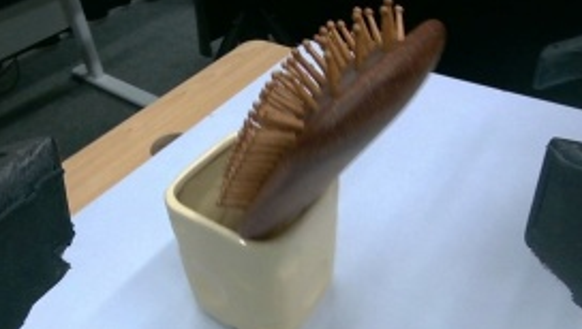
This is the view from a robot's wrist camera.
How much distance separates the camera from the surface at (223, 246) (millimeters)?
241 mm

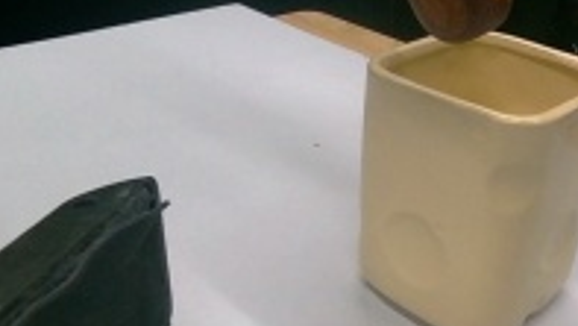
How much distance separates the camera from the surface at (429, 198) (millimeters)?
236 mm

